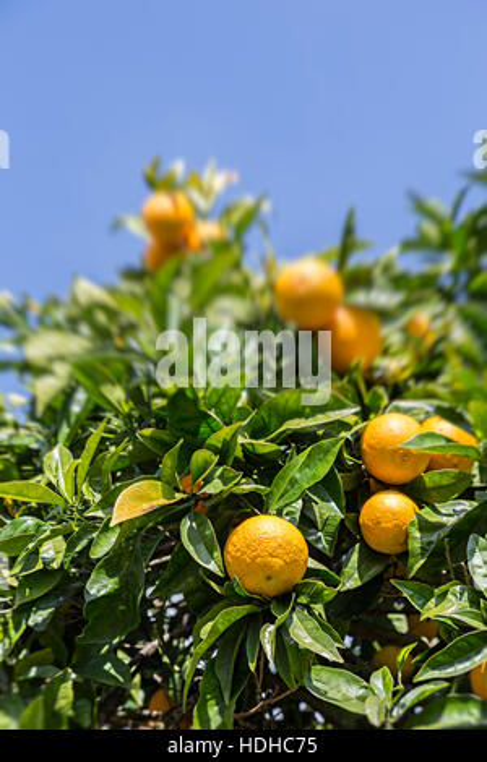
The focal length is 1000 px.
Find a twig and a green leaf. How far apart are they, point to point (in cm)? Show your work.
Twig: pixel (263, 704), depth ~ 90.1 cm
Green leaf: pixel (114, 594), depth ~ 91.2 cm
Offset across the image ~ 16.7 cm
Depth offset = 91.2 - 90.1 = 1.1 cm
Straight-line distance = sqrt(offset across the image**2 + depth offset**2) = sqrt(16.7**2 + 1.1**2) = 16.7 cm
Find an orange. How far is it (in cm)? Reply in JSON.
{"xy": [267, 555], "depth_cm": 86.0}
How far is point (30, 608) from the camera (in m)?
0.937
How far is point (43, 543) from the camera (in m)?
0.941
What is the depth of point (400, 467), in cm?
95.5
